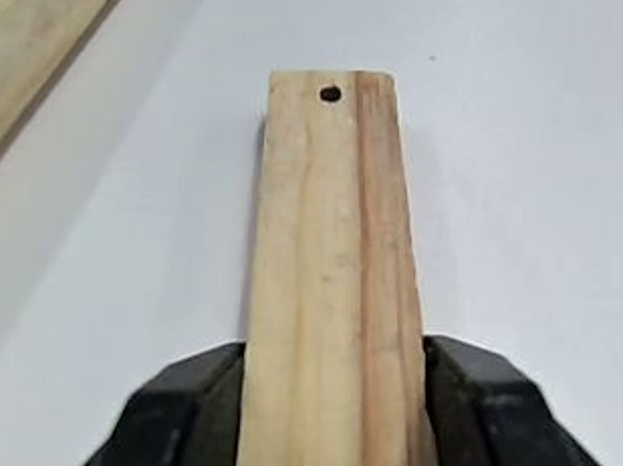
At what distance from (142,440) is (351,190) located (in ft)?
0.199

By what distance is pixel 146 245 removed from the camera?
0.424 ft

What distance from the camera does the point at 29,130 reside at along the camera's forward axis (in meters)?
0.150

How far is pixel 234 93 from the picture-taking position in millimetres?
158

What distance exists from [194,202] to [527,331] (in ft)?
0.246

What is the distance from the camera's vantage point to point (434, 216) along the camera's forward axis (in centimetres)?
13.2

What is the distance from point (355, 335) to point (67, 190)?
7.7 cm

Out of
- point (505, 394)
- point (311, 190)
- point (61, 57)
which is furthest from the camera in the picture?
point (61, 57)

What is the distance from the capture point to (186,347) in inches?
4.56

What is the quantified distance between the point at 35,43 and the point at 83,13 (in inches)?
0.85

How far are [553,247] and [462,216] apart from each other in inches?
0.79

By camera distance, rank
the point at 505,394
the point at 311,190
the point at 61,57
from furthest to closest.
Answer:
the point at 61,57
the point at 311,190
the point at 505,394

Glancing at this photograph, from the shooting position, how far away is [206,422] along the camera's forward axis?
74 mm

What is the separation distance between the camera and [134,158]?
144 mm

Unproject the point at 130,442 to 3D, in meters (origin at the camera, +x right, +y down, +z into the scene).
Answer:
(-0.020, 0.023, 0.067)

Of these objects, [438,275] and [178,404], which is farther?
[438,275]

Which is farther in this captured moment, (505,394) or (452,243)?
(452,243)

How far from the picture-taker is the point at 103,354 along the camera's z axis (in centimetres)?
11.5

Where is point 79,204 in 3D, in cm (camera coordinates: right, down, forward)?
(-4.9, -0.6, 13.5)

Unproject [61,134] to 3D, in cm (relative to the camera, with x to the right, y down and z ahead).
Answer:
(-5.7, -2.2, 14.9)

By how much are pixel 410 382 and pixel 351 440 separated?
0.013 m

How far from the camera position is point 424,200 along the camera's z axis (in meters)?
0.135
